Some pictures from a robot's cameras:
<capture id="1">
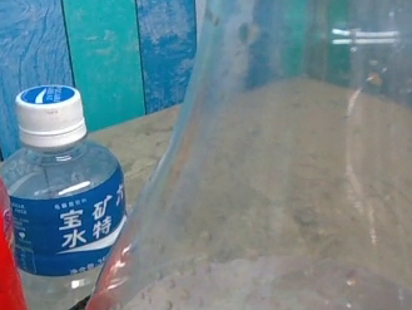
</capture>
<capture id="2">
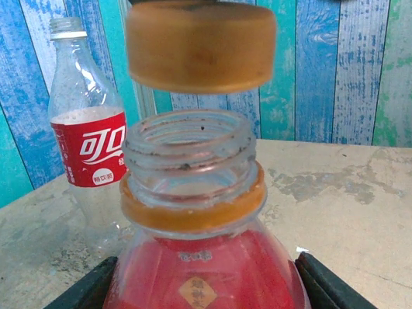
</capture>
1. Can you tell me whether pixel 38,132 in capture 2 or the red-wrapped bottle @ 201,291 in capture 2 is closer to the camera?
The red-wrapped bottle @ 201,291 in capture 2.
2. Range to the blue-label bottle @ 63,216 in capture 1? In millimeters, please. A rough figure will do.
247 mm.
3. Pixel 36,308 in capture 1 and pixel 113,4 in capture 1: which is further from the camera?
Pixel 113,4 in capture 1.
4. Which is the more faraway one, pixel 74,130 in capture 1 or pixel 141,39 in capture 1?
Pixel 141,39 in capture 1.
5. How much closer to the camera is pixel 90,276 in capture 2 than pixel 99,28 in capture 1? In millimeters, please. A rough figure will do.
511 mm.
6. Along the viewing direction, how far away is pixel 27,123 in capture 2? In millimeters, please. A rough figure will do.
549 mm.
